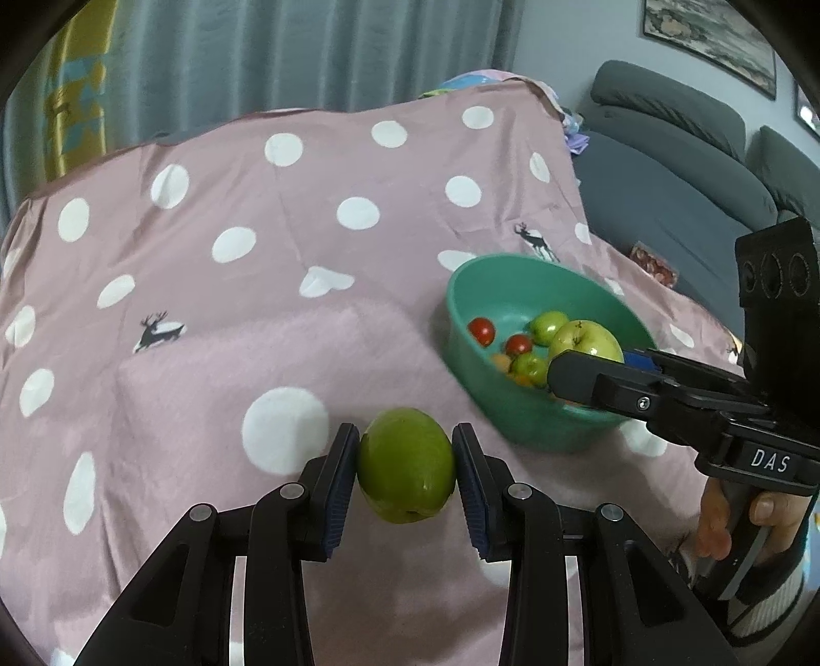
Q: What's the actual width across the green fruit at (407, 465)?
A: 3.4 centimetres
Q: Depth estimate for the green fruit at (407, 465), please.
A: 9.4 centimetres
